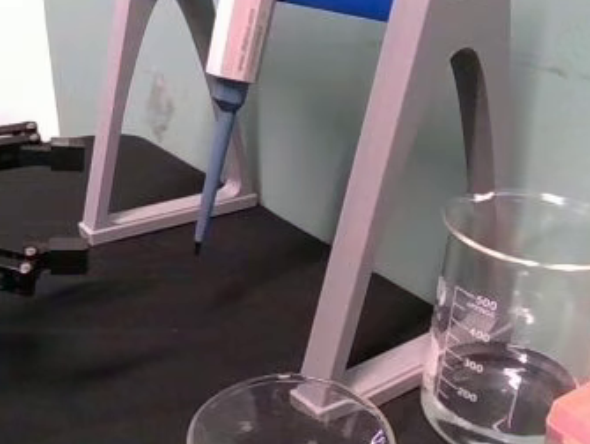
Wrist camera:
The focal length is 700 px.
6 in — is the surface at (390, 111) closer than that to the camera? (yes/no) No.
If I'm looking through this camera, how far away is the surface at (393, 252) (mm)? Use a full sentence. In camera coordinates, the surface at (393, 252) has a depth of 519 mm.
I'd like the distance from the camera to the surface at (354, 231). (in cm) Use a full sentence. In this image, the depth of the surface at (354, 231) is roughly 33.8 cm.
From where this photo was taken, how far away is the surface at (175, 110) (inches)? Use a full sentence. The range from the camera to the surface at (175, 110) is 29.8 in.
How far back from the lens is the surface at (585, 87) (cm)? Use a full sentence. The depth of the surface at (585, 87) is 37.6 cm.
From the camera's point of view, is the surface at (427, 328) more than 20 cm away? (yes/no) Yes.
